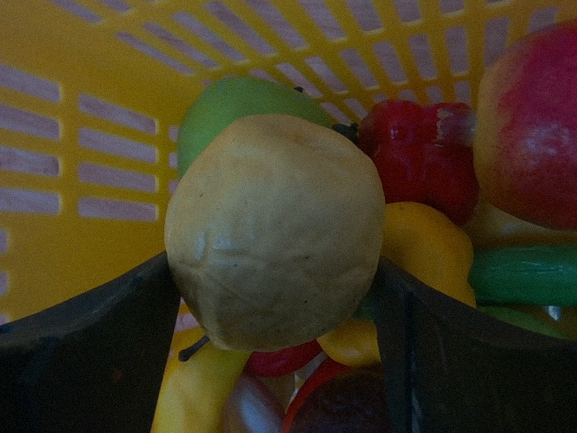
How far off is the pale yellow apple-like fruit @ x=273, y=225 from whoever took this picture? 100 millimetres.
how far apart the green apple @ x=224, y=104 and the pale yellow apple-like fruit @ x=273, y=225 90 millimetres
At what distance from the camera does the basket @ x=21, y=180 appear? Roughly 145 millimetres from the viewpoint.
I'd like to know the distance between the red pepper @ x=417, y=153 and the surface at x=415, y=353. 95 millimetres or so.
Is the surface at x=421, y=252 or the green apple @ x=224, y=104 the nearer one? The surface at x=421, y=252 is the nearer one.
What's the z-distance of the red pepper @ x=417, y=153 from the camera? About 163 millimetres from the camera.
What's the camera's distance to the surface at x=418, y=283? I'd say 108 millimetres.
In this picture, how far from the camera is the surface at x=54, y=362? Depth: 70 millimetres.
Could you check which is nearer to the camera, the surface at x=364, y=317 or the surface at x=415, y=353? The surface at x=415, y=353 is closer to the camera.
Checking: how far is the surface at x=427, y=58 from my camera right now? 160 millimetres.
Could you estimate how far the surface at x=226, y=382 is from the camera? The surface at x=226, y=382 sits about 165 millimetres away.
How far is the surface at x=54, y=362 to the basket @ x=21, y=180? Around 103 millimetres.
